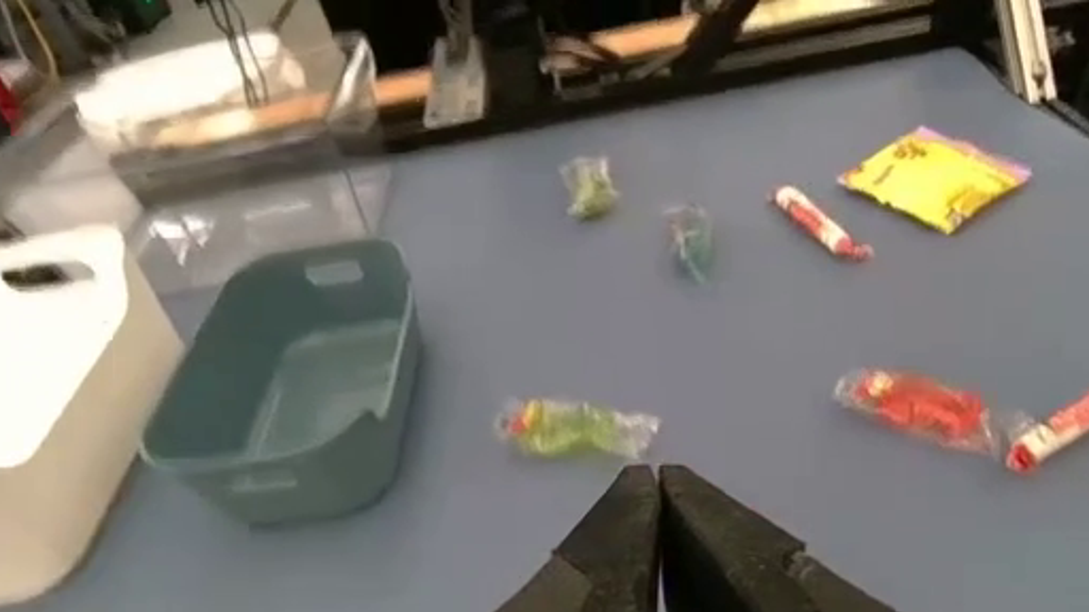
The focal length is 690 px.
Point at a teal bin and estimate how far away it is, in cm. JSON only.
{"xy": [275, 432], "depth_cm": 36.6}
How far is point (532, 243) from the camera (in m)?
0.455
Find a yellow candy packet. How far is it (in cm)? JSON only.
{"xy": [932, 177], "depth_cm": 42.6}
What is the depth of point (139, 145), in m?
0.542
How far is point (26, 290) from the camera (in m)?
0.413
